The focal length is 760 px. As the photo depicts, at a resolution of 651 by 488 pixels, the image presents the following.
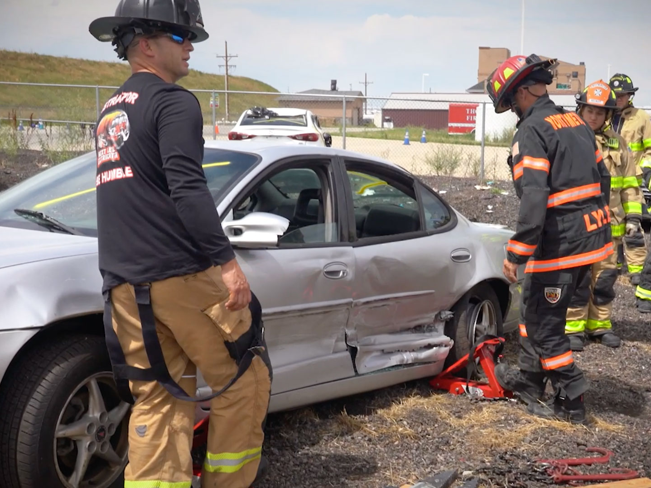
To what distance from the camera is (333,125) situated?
3688cm

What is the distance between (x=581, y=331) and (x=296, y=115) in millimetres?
11090

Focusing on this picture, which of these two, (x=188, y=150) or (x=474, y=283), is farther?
(x=474, y=283)

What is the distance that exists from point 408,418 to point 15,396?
2365 mm

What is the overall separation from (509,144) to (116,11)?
20575mm

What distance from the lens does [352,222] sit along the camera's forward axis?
4.25m

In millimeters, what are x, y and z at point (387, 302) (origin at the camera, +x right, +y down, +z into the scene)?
(359, 339, 4377)

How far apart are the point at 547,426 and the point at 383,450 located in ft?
3.48

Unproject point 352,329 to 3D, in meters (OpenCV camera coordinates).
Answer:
(0.15, 0.47, 4.16)

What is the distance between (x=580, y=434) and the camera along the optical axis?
14.1 ft

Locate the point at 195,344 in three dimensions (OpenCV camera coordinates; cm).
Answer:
(-46, 35, 266)

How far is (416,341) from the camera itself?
15.1 feet

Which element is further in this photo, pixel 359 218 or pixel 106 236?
pixel 359 218

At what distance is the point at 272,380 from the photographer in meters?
3.53

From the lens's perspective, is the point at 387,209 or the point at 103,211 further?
the point at 387,209

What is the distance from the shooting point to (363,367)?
4.27 m

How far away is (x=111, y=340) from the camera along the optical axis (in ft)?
8.77

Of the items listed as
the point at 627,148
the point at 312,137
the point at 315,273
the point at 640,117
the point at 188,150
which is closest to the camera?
the point at 188,150

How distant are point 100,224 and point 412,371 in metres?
2.54

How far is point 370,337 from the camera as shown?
170 inches

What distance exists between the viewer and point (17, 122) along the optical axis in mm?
18789

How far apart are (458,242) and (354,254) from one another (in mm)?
1091

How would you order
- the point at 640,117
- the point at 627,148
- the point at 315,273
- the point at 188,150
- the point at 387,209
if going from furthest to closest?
the point at 640,117 > the point at 627,148 > the point at 387,209 > the point at 315,273 > the point at 188,150
